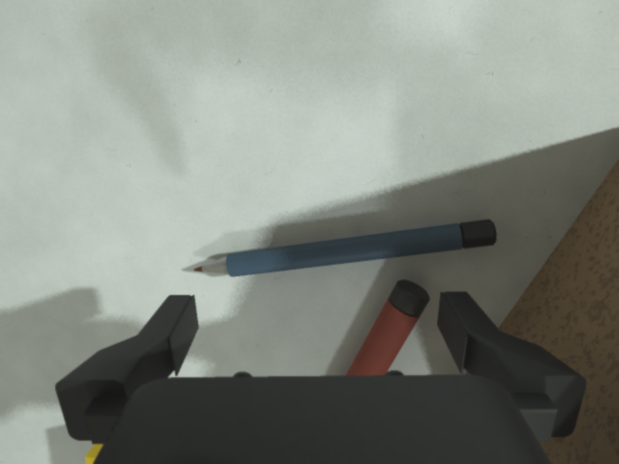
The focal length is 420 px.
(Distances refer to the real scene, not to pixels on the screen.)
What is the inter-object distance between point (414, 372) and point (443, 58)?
5.24 inches

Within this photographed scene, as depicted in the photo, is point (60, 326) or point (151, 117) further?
point (60, 326)

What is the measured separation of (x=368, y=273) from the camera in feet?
0.59

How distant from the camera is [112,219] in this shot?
7.60 inches

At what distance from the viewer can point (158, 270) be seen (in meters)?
0.20

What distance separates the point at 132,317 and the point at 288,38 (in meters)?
0.15

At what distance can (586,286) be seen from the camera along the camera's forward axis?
13.7 cm

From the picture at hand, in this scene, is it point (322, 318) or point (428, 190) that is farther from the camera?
point (322, 318)

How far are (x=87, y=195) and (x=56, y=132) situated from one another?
30 millimetres

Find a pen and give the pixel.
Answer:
(357,248)

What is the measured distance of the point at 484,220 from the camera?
16.1cm

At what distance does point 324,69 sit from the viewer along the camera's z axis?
0.523 ft

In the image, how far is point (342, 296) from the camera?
0.611ft

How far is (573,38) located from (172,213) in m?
0.17

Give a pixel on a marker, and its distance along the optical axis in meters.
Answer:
[390,329], 0.171 meters

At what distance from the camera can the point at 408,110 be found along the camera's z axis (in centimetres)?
15.9

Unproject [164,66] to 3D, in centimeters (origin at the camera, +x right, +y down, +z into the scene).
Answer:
(-5.8, -6.6, 16.8)

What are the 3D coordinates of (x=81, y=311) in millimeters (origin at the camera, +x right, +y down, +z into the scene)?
(-115, 40, 212)
